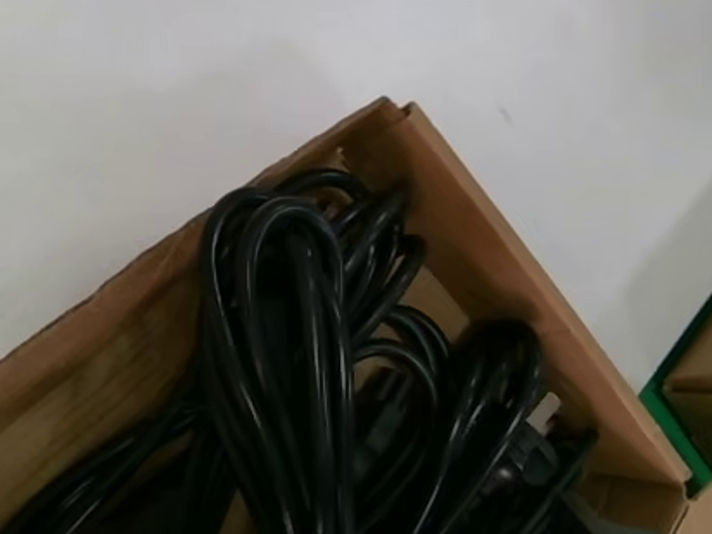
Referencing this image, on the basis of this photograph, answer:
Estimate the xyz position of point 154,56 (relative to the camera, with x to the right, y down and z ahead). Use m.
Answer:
(-0.076, -0.080, 0.250)

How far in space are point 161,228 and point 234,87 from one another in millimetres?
64

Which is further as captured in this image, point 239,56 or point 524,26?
point 524,26

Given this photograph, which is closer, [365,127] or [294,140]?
[365,127]

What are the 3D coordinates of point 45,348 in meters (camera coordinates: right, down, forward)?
(-0.084, 0.022, 0.181)

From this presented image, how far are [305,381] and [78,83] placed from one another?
0.464 ft

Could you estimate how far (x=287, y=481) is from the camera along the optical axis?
17.1 centimetres

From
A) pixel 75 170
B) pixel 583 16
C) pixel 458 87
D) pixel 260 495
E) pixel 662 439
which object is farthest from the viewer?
pixel 583 16

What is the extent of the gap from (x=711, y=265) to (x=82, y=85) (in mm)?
318

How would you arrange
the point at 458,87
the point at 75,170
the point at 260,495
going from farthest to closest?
the point at 458,87, the point at 75,170, the point at 260,495

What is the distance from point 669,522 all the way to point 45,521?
0.719 feet

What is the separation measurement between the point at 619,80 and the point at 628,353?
140 millimetres

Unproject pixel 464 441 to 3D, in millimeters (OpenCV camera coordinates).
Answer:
(37, 61, 241)

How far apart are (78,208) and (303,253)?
3.89 inches

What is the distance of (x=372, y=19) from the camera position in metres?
0.29

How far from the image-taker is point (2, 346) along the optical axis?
0.711 feet

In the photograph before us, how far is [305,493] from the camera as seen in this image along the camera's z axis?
0.17 meters

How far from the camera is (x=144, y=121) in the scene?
0.805 feet

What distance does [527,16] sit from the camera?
331mm

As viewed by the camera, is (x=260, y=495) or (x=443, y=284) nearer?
(x=260, y=495)

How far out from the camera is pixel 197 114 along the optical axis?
0.835ft

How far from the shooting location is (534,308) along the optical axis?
9.94 inches

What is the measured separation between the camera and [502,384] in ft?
0.81
